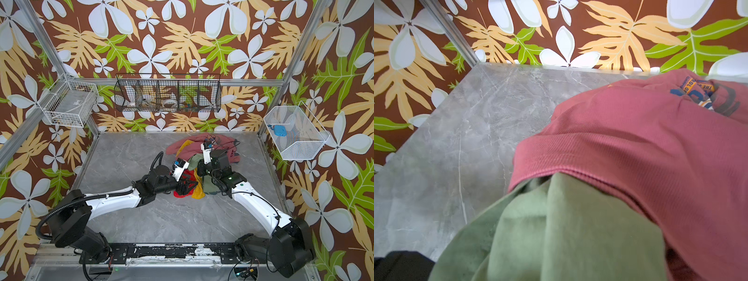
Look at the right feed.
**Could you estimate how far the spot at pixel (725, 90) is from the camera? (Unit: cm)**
Depth: 27.0 cm.

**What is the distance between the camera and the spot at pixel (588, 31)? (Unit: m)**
I'd estimate 0.430 m.

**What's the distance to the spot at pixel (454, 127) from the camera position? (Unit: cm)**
I'd say 52.3 cm.

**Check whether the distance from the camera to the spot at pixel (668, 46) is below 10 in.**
no

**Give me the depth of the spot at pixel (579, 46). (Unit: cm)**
47.4 cm from the camera.

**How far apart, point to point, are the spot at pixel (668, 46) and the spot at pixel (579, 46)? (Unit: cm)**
~23.6 cm

